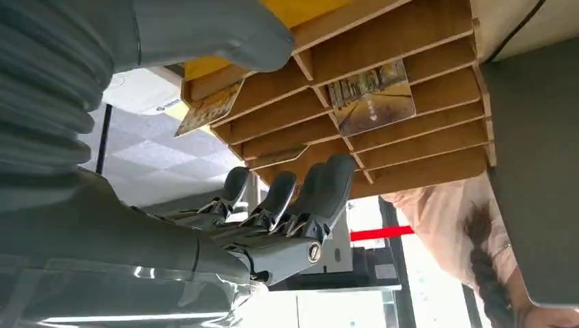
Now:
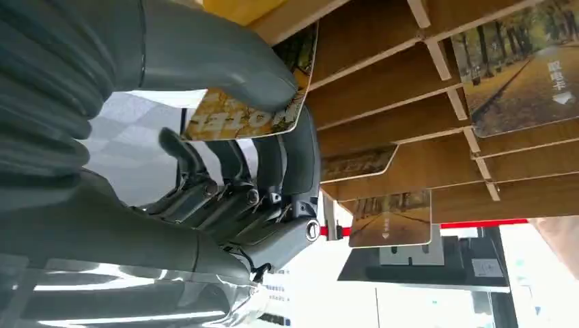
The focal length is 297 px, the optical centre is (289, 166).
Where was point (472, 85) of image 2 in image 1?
[338, 110]
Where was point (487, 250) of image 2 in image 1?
[387, 257]
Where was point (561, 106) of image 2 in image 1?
[374, 121]
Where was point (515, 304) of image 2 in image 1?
[414, 311]
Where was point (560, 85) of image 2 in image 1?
[372, 112]
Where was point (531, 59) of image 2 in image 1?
[361, 98]
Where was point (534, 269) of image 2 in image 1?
[428, 279]
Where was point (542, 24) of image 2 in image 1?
[364, 82]
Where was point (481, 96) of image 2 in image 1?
[342, 116]
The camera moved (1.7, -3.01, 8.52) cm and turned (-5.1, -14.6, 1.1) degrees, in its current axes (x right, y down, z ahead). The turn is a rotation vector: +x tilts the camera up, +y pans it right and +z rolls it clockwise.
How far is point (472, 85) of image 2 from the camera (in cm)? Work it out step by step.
Match in image 1: (338, 110)
Lens distortion: small
Without the rotation = (338, 110) rotated by (5.1, 14.6, -1.1) degrees = (422, 74)
Parallax in x = 422 - 472 = -50 px
Pixels from centre = 422 - 289 = 133 px
Depth = (focal length * move right - pixels from centre * move ahead) / parallax = (297 * 1.7 - 133 * 8.52) / (-50) = (504.9 - 1133.16) / (-50) = -628.26 / (-50) = 12.6 cm
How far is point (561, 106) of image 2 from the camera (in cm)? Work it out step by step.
Match in image 1: (374, 121)
Lens distortion: small
Without the rotation = (374, 121) rotated by (5.1, 14.6, -1.1) degrees = (466, 84)
Parallax in x = 466 - 561 = -95 px
Pixels from centre = 466 - 289 = 177 px
Depth = (focal length * move right - pixels from centre * move ahead) / parallax = (297 * 1.7 - 177 * 8.52) / (-95) = (504.9 - 1508.04) / (-95) = -1003.14 / (-95) = 10.6 cm
